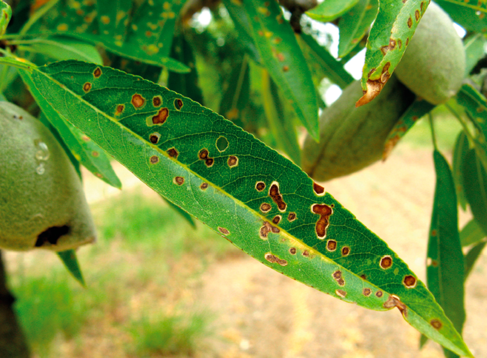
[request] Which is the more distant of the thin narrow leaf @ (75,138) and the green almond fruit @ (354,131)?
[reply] the green almond fruit
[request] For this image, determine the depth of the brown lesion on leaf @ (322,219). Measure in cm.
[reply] 10.2 cm
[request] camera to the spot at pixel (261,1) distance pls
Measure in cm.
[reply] 14.7 cm
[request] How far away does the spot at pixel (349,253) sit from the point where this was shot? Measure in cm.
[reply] 10.2 cm
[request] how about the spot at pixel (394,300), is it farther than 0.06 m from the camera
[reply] yes
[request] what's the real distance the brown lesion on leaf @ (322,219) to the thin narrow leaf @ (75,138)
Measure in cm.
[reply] 5.9 cm
